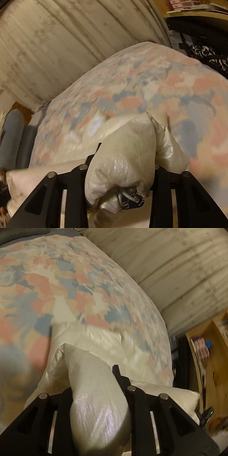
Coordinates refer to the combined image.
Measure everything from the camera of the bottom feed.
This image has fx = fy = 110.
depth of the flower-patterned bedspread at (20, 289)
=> Depth: 23.2 centimeters.
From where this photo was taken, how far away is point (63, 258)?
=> 44.2 centimeters, roughly.
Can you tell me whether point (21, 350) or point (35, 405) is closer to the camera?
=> It's point (35, 405).
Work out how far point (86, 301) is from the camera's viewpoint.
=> Roughly 46.3 centimeters from the viewpoint.
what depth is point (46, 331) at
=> 28.4 centimeters or so.
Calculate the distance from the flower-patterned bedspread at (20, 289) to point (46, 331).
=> About 19.4 centimeters apart.
